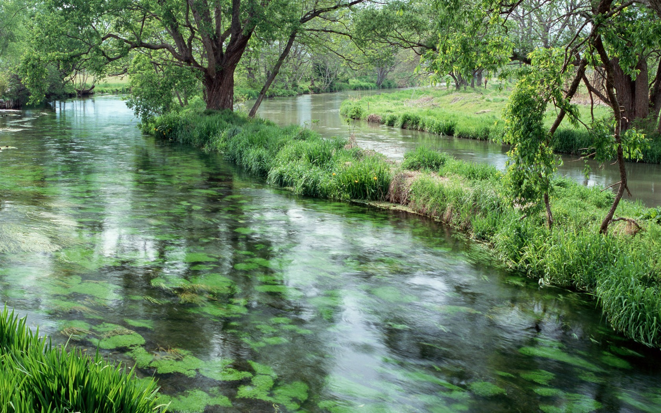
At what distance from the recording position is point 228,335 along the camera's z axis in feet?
20.6

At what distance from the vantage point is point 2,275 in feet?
24.6

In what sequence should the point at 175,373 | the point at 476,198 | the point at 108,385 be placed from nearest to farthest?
the point at 108,385, the point at 175,373, the point at 476,198

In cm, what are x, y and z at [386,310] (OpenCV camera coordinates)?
(80, 148, 728)

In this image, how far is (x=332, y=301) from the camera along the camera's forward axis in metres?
7.51

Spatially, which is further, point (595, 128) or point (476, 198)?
point (476, 198)

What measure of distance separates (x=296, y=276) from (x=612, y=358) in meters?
4.57

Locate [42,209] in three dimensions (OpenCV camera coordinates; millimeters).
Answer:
(-6372, 57, 11375)

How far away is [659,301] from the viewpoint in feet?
21.5

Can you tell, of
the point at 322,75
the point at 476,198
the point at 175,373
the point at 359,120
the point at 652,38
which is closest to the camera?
the point at 175,373

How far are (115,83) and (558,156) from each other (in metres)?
67.6

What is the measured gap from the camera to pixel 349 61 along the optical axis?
24.3m

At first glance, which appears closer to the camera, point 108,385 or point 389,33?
point 108,385

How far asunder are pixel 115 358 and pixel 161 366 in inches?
19.9

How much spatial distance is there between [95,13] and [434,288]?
58.1ft

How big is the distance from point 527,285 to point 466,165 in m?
6.06

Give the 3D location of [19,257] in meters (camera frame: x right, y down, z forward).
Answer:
(-5.05, 0.82, 8.35)

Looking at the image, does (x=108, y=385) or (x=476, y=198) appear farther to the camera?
(x=476, y=198)

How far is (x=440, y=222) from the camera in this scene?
38.9 feet

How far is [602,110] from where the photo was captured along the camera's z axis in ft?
81.3

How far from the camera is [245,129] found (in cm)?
2041

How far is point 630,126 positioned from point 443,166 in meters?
9.01

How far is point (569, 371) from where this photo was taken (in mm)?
5902
